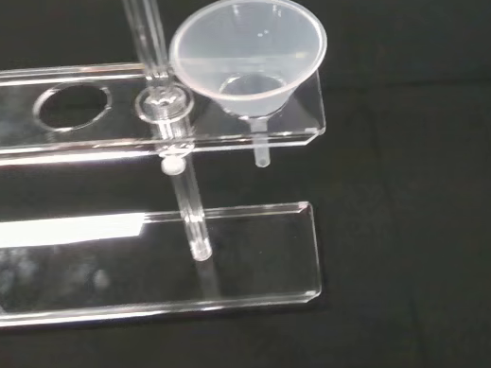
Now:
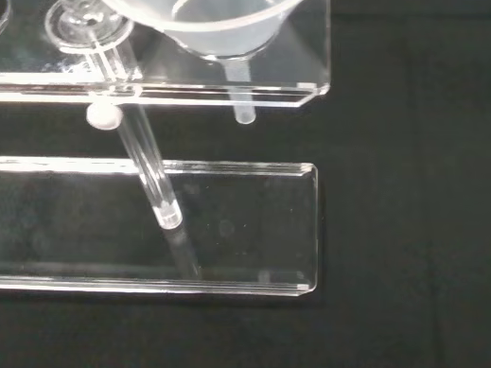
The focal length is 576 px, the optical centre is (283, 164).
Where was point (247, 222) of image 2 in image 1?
[262, 251]
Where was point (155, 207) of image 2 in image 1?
[192, 243]
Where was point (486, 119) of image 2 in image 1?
[437, 159]
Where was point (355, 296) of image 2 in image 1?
[351, 298]
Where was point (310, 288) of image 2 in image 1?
[316, 293]
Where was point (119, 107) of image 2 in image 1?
[182, 158]
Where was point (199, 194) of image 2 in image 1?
[222, 233]
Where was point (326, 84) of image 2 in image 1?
[323, 127]
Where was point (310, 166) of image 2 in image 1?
[306, 203]
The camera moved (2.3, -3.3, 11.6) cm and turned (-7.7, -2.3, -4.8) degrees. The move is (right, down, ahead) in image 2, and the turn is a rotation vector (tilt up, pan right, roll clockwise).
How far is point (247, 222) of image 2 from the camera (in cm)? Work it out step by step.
Same point in image 1: (262, 251)
Lens distortion: small
Corrected for the turn = (262, 251) rotated by (7.7, 2.3, 4.8) degrees = (281, 172)
Shift in y = 172 - 222 = -50 px
Pixels from centre = 172 - 164 = 8 px
Depth = (focal length · move down - pixels from centre · move ahead) / shift = (576 · (-3.3) - 8 · 11.6) / (-50) = (-1900.8 - 92.8) / (-50) = -1993.6 / (-50) = 39.9 cm
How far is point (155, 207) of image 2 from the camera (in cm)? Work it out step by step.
Same point in image 1: (192, 243)
Lens distortion: small
Corrected for the turn = (192, 243) rotated by (7.7, 2.3, 4.8) degrees = (213, 158)
Shift in x = 213 - 155 = 58 px
Pixels from centre = 213 - 283 = -70 px
Depth = (focal length · move right - pixels from centre · move ahead) / shift = (576 · 2.3 - (-70) · 11.6) / 58 = (1324.8 - (-812)) / 58 = 2136.8 / 58 = 36.8 cm
